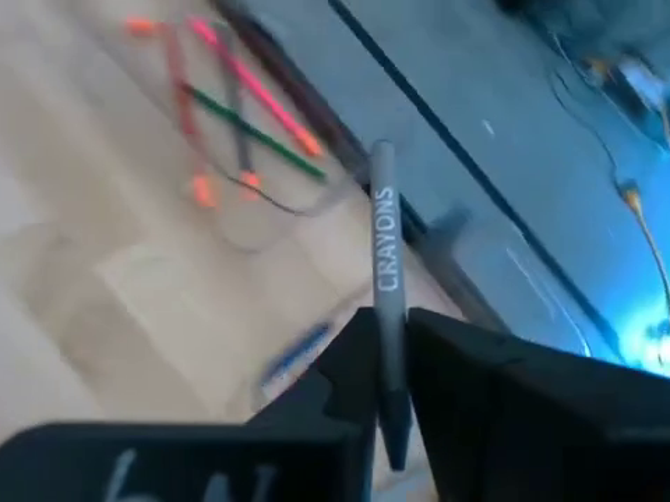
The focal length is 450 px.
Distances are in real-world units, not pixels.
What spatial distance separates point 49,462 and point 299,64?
47.0 centimetres

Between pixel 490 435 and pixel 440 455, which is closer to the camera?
pixel 490 435

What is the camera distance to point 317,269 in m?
0.40

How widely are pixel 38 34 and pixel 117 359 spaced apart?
0.866 ft

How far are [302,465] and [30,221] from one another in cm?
35.1

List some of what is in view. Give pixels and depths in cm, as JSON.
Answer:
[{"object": "labelled length", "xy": [387, 239], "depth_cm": 10.9}]

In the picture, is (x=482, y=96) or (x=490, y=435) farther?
(x=482, y=96)

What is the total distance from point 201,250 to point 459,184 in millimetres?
1609

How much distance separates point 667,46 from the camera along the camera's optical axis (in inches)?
114.94

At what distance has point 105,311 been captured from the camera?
319 millimetres

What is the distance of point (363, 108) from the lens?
1.580ft

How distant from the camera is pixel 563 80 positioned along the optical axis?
8.339ft

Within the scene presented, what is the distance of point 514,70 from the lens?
2.33m

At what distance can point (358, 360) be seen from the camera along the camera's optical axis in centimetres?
7.6

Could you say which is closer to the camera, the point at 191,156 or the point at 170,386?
the point at 170,386

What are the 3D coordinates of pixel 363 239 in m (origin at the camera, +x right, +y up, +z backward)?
(0.028, 0.011, -0.436)

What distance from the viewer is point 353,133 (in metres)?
0.46

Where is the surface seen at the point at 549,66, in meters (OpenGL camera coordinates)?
(1.211, 1.044, -2.515)
